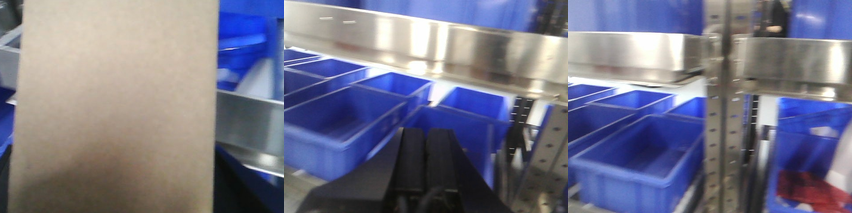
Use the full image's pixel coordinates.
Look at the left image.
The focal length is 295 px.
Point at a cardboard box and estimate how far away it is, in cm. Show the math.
Position in the image: (116, 86)
Edges: (18, 89), (215, 95)
Apparent size = √((215 - 18)² + (95 - 89)²) = 197 px
Real size ≈ 5.5 cm
Depth = focal length × real size / apparent size = 295 × 5.5 / 197 = 8.2 cm
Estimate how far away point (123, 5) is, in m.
0.080
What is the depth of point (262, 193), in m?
0.073
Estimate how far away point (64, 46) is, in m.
0.081
